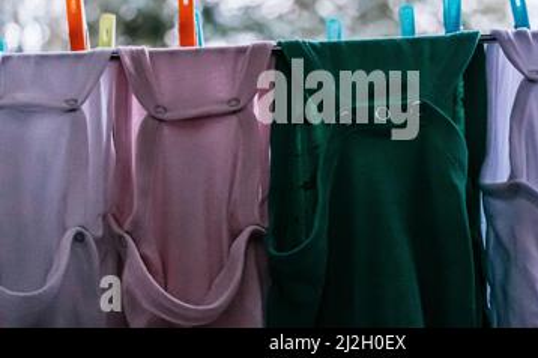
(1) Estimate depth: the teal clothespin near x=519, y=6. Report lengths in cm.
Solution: 93.6
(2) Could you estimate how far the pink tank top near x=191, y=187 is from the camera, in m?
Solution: 0.910
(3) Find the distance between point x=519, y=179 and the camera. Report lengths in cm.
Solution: 89.4
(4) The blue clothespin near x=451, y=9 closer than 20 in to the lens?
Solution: no
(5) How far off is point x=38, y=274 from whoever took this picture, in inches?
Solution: 35.5
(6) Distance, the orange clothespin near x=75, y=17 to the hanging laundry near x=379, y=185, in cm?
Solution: 29.8
